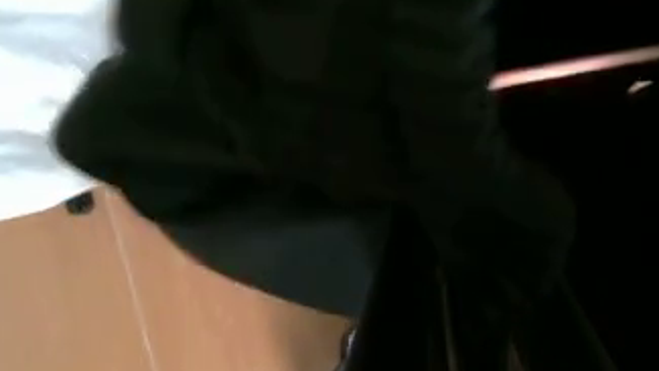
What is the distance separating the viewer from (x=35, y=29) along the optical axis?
58.3 cm

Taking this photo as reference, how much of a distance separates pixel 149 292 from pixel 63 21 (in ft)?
2.573

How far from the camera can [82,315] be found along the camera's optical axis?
4.403 ft

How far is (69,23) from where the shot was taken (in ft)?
2.108

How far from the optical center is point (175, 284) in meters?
1.314

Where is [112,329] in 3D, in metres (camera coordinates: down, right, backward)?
(0.286, -0.422, -1.334)

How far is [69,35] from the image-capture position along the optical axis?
63.3 cm

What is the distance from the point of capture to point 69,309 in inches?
52.96

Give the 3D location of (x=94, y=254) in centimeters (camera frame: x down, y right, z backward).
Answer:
(13.8, -45.1, -133.5)

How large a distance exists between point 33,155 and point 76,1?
0.185 metres

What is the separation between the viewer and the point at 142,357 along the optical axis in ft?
4.349

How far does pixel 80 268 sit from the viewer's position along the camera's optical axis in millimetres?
1340

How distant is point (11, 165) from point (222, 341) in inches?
33.78

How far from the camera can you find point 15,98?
528mm

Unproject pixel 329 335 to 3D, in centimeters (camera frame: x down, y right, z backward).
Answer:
(29.2, 0.2, -127.2)
